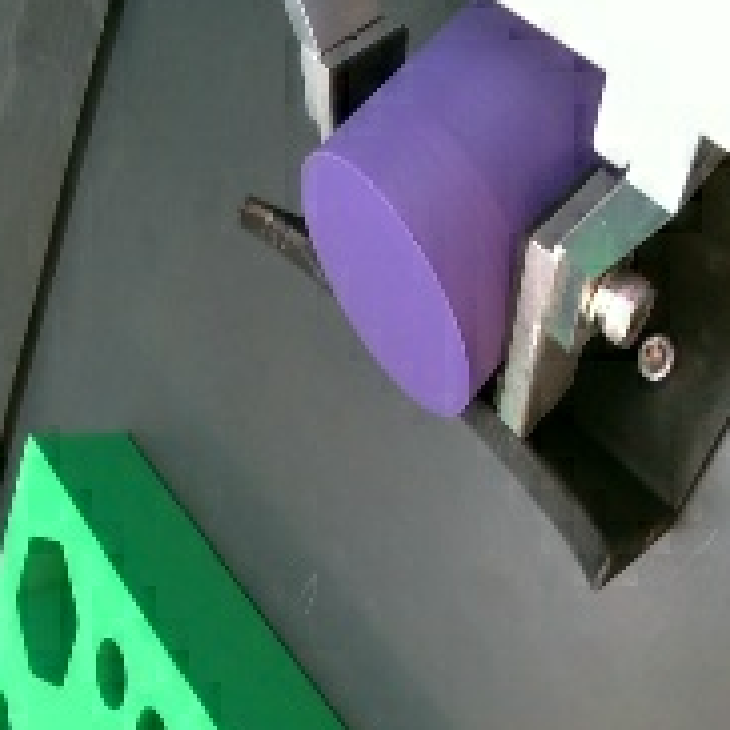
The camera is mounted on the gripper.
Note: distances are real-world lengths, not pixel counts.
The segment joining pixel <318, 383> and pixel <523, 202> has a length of 14.7 centimeters.
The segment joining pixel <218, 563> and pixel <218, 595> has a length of 1.8 centimeters.
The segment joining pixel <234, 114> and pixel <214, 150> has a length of 1.7 centimeters.
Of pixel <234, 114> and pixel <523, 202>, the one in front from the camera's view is pixel <523, 202>.
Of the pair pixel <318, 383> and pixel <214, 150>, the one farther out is pixel <214, 150>.
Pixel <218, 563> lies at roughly 28.4 centimeters from the camera.
